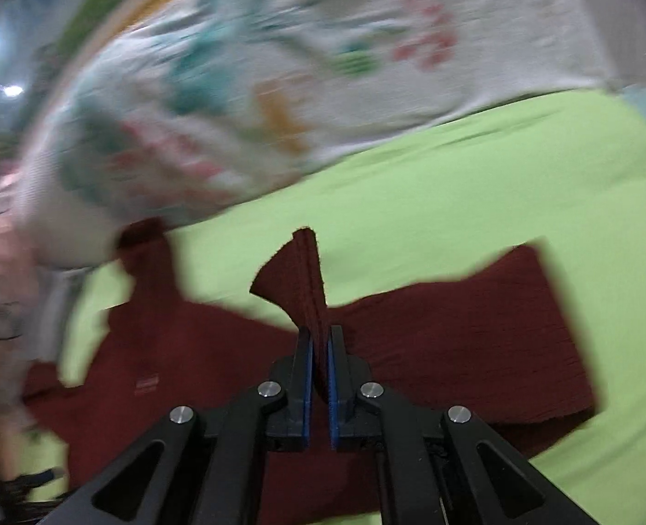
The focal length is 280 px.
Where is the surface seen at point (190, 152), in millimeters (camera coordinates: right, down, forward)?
(-188, -158, 350)

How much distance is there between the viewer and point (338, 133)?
0.342 meters

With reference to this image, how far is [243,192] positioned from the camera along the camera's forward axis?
39.8 cm

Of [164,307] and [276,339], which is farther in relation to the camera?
[164,307]

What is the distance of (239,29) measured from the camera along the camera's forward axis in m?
0.268

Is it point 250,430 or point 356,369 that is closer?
point 250,430

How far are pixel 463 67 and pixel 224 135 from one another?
13.46 inches

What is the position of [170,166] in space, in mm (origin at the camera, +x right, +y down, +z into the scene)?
(-230, -145, 367)

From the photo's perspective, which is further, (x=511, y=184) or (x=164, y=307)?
(x=164, y=307)

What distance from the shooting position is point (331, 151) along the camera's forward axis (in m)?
0.355

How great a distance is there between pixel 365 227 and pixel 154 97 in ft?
1.137

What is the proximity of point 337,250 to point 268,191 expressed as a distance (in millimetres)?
184

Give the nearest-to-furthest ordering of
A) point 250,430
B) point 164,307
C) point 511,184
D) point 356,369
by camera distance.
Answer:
point 250,430 < point 356,369 < point 511,184 < point 164,307

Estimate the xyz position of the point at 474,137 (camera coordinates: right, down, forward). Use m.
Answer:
(0.177, -0.145, 0.272)

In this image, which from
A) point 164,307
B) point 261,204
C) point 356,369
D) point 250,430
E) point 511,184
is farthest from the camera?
point 261,204

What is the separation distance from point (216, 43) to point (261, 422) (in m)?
0.418

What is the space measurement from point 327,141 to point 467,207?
0.205 metres

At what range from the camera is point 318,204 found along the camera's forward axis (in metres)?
0.323

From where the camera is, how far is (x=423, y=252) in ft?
0.736

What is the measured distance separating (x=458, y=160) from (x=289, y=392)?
282 millimetres

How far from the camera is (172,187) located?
395 millimetres

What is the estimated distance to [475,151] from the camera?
0.259 metres

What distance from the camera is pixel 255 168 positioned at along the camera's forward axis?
0.376 m
